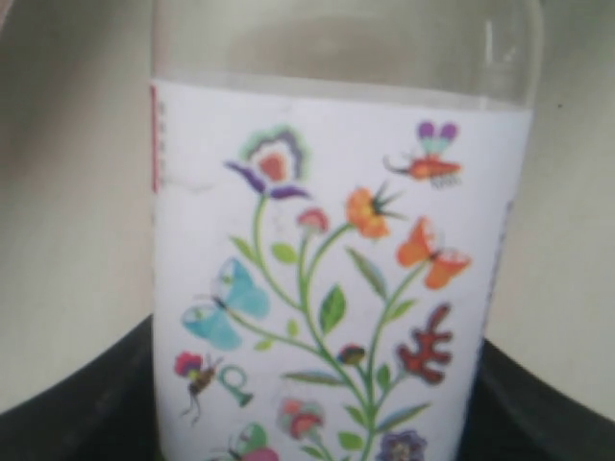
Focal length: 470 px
* **estimated depth of the spot at pixel (x=131, y=358) (m):** 0.086
* **distance camera to the spot at pixel (x=129, y=223) (m):** 0.160
* **closest to lens, the spot at pixel (x=478, y=227) or the spot at pixel (x=553, y=231):** spot at pixel (x=478, y=227)
* **depth order the spot at pixel (x=20, y=187) vs the spot at pixel (x=510, y=364) - farther:** spot at pixel (x=20, y=187)
* **the spot at pixel (x=190, y=410) depth (from camera) (m):** 0.078
